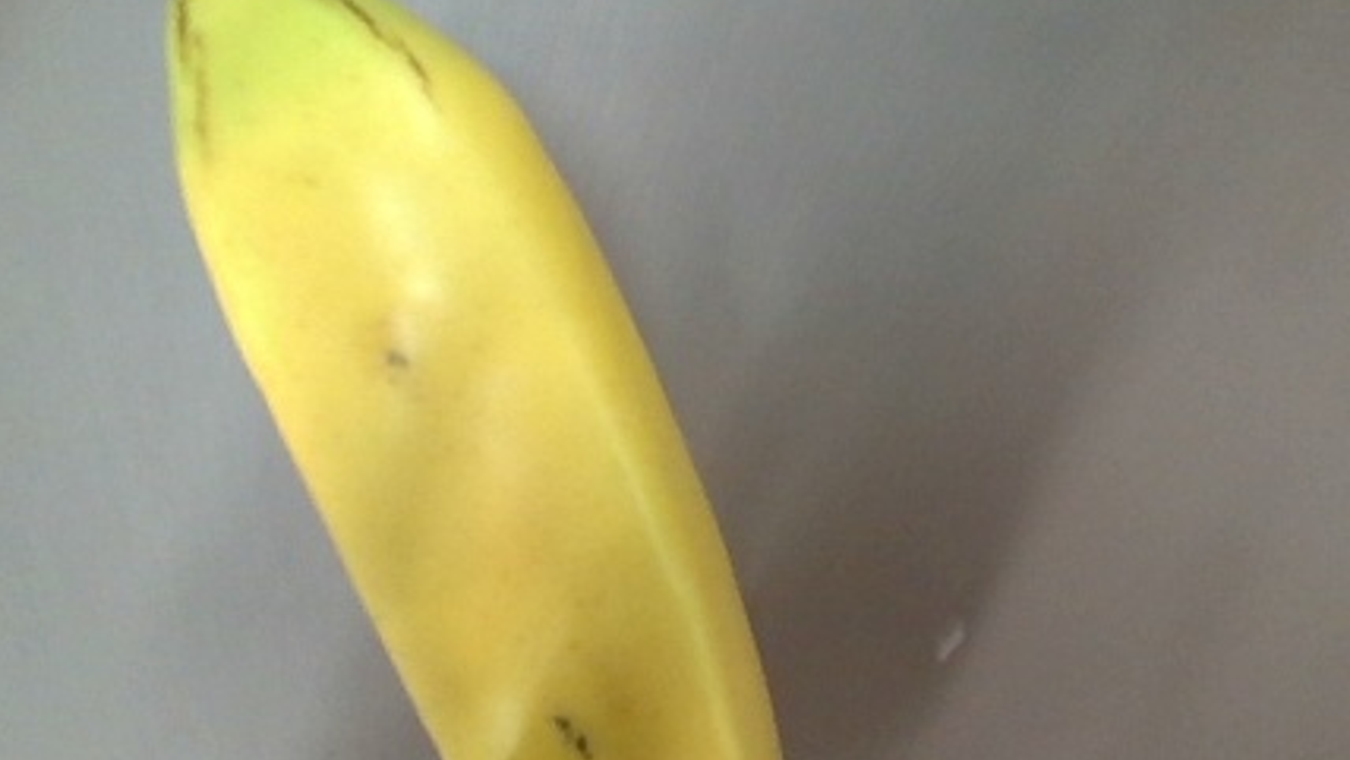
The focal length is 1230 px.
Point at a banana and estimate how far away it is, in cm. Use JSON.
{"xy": [417, 294], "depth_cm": 10.6}
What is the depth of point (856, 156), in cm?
19.6
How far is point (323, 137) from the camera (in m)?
0.105
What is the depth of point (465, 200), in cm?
10.7
